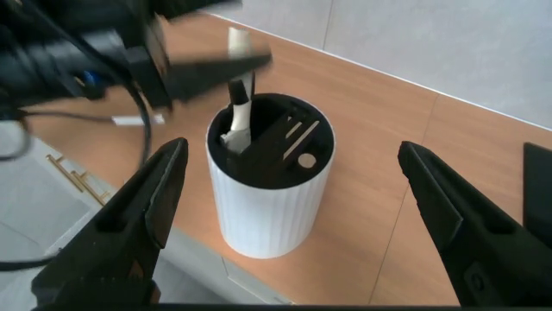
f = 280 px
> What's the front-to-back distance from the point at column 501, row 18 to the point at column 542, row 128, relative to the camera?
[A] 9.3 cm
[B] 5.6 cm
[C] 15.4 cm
[A]
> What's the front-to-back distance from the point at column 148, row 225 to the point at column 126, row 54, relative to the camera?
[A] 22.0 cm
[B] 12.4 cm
[B]
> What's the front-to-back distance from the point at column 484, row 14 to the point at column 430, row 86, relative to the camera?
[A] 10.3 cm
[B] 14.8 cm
[B]
